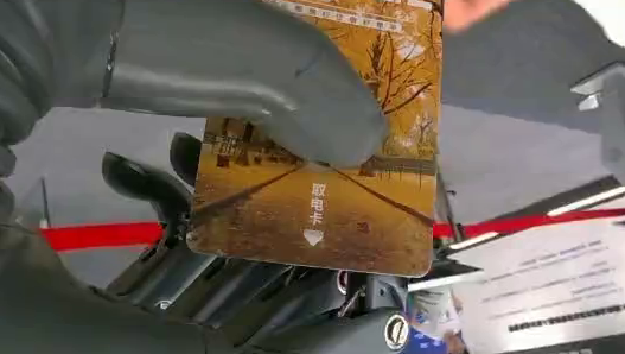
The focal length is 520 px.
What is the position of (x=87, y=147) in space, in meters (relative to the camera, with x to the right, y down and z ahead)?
(-1.030, -0.128, 2.503)

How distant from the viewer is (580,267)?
5864 mm

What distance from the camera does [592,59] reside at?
9.051 feet

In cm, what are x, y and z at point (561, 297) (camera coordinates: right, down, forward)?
(308.4, 148.5, 595.9)

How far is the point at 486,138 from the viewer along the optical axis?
3.663 meters

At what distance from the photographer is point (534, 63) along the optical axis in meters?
2.654

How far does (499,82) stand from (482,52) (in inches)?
16.66

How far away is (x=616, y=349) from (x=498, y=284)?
5.129 feet

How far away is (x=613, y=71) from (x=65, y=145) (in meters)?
2.987

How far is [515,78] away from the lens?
2775 millimetres

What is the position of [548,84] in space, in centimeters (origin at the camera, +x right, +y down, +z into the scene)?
(141.3, -55.1, 297.2)

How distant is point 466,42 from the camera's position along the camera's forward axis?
90.88 inches

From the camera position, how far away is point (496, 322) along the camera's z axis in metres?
6.323

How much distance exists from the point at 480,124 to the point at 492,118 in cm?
10.2

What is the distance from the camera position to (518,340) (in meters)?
6.184

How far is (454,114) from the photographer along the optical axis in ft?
10.187

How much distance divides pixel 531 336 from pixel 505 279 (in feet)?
2.568
